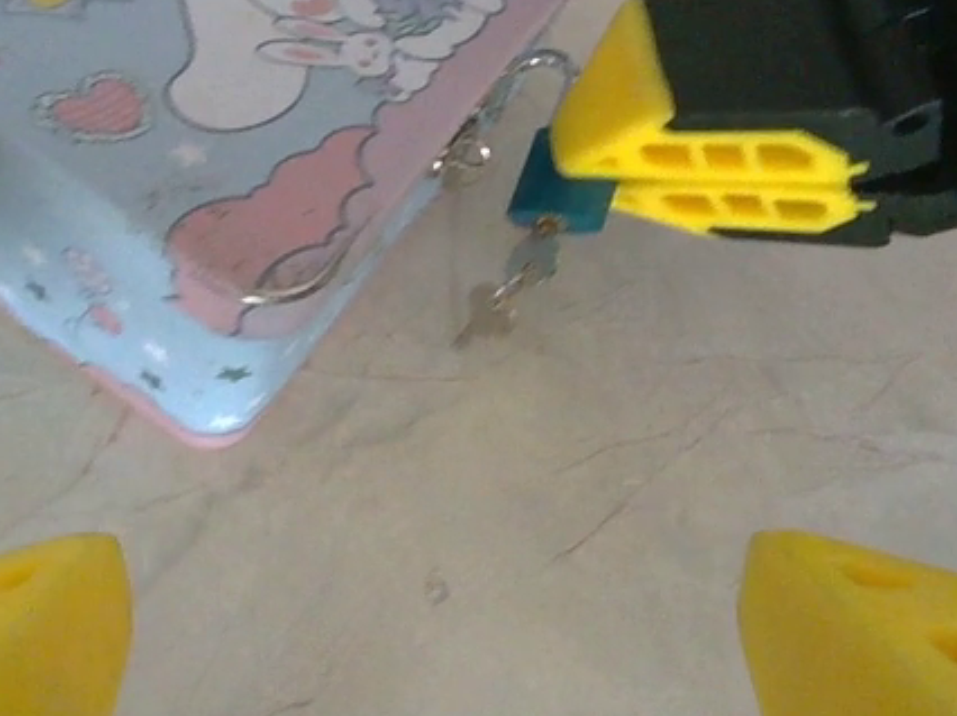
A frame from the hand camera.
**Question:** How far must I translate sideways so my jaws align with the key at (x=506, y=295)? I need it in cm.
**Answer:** Right by 2.1 cm

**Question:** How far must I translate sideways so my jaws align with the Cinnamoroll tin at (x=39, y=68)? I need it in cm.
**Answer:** Left by 6.9 cm

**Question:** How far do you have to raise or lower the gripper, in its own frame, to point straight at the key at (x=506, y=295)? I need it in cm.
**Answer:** Down by 4.7 cm

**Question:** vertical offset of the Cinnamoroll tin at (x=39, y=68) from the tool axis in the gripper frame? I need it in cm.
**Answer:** Up by 3.3 cm

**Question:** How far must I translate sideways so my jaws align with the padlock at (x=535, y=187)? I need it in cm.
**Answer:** Right by 2.5 cm

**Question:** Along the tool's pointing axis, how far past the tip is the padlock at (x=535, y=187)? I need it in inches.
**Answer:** 5.0 in

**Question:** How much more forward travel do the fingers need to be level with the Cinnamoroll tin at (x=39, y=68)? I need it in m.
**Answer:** 0.085 m

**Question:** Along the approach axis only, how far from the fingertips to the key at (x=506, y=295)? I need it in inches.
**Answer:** 5.7 in

